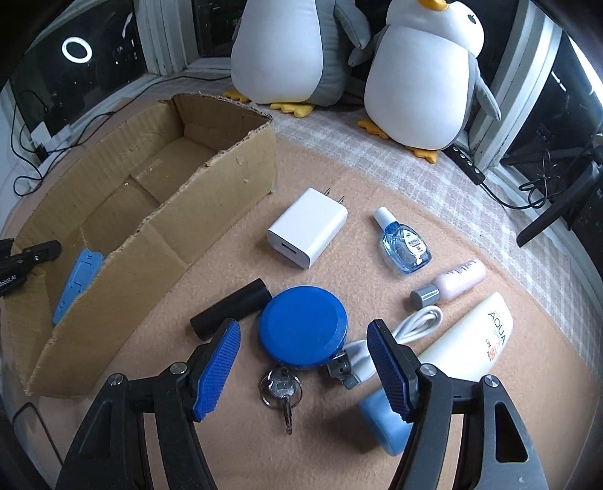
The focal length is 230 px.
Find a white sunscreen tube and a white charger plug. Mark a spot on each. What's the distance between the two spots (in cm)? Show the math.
White sunscreen tube: at (471, 343), depth ≈ 11.2 cm
White charger plug: at (307, 233), depth ≈ 14.6 cm
Offset across the image ≈ 12.5 cm
Depth offset = 14.6 - 11.2 = 3.4 cm
Straight-line distance = √(offset across the image² + depth offset²) = √(12.5² + 3.4²) = 13.0 cm
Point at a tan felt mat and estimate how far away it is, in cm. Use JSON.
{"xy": [455, 244], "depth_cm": 17.5}
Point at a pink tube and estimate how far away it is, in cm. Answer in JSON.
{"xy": [449, 287], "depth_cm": 13.8}
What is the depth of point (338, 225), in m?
0.16
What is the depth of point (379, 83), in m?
0.18
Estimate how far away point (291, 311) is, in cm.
13.0
